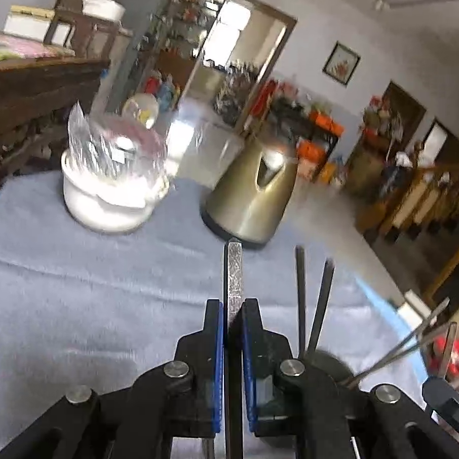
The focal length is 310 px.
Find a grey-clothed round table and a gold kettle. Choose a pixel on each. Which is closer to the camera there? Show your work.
Grey-clothed round table: at (49, 311), depth ≈ 30.8 cm
Gold kettle: at (252, 194), depth ≈ 57.1 cm
Compare the depths: 30.8 < 57.1
Closer: grey-clothed round table
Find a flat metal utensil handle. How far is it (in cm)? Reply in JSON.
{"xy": [234, 271], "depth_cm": 13.5}
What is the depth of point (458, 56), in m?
3.143
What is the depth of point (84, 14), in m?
1.139
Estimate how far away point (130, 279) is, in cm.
41.7
